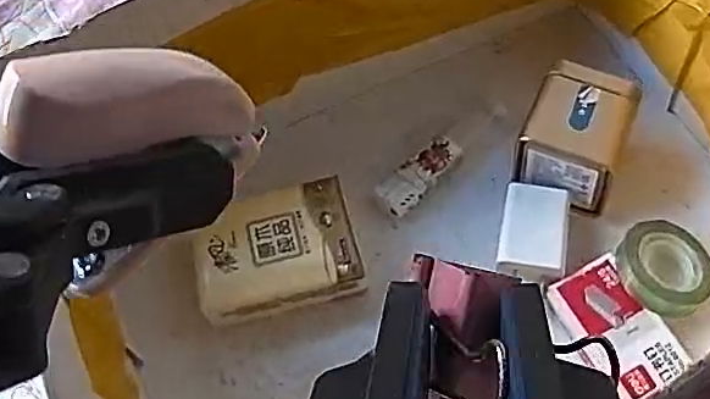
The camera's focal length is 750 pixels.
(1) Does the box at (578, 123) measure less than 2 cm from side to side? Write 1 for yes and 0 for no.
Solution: 0
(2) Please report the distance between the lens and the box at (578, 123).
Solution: 33.3 cm.
